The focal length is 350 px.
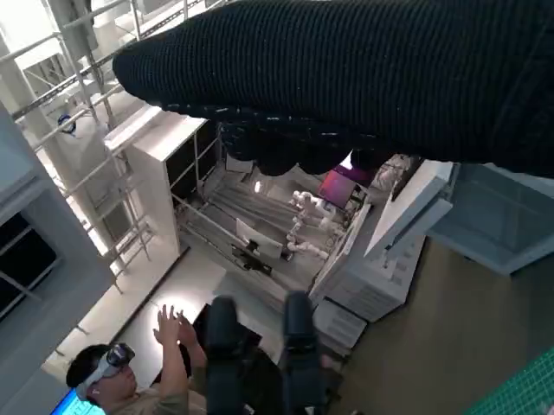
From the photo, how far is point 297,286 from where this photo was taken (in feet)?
15.018

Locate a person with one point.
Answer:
(115, 386)

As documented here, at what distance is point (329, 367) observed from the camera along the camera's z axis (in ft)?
13.207

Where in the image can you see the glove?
(347, 78)
